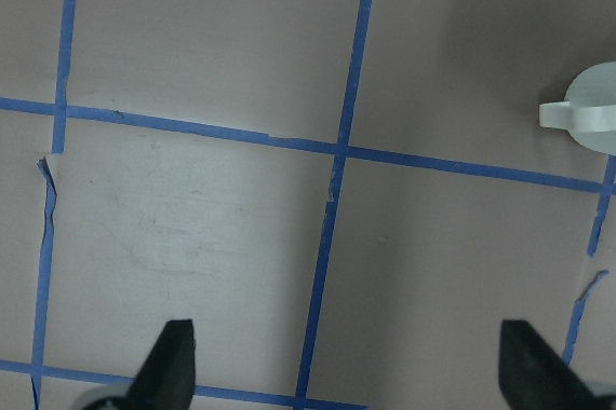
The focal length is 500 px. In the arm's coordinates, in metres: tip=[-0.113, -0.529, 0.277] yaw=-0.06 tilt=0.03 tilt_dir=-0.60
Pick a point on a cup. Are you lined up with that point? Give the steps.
Cup: pixel (602, 112)
Spot straight below the gripper: (309, 179)
Error right in the picture ≈ 0.204 m
Error up in the picture ≈ 0.059 m
Picture right, in the arm's axes = (cos(yaw), sin(yaw)) = (cos(-0.06), sin(-0.06)) = (0.998, -0.060)
Picture up, in the arm's axes = (-sin(yaw), cos(yaw)) = (0.060, 0.998)
Move = error right × picture right + error up × picture up = 0.204 × (0.998, -0.060) + 0.059 × (0.060, 0.998) = (0.207, 0.047) m
Target = tip + move = (-0.113, -0.529) + (0.207, 0.047) = (0.094, -0.482) m
Length of the move = √(0.207² + 0.047²) = 0.212 m
Lined up (within 0.02 m)? 0.212 ≥ 0.02, so no
